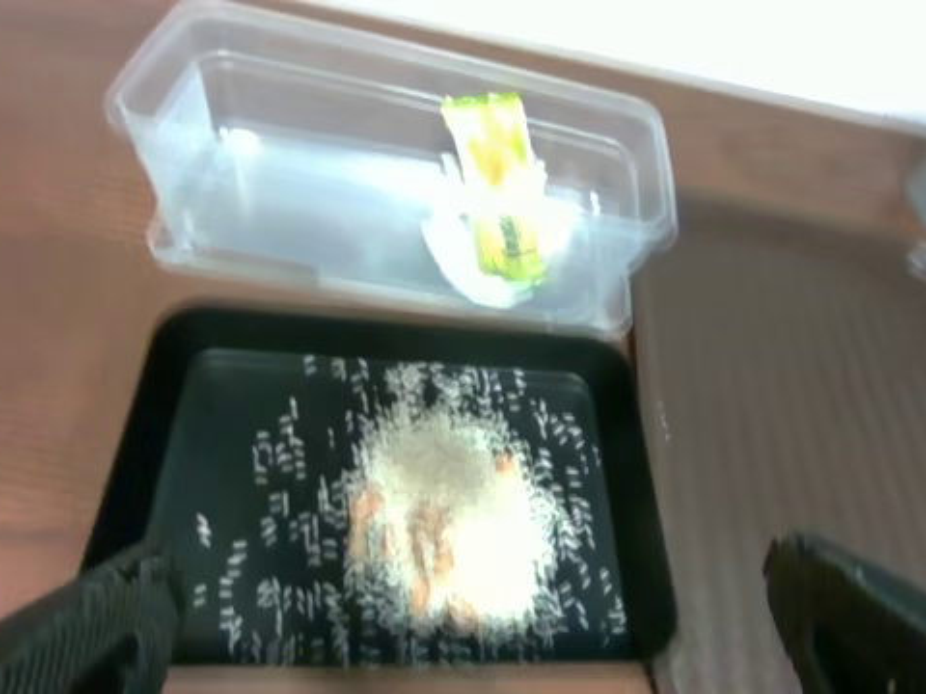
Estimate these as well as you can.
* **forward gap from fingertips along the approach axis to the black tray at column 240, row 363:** 26 centimetres
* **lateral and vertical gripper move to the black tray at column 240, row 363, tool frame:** left: 14 centimetres, down: 10 centimetres
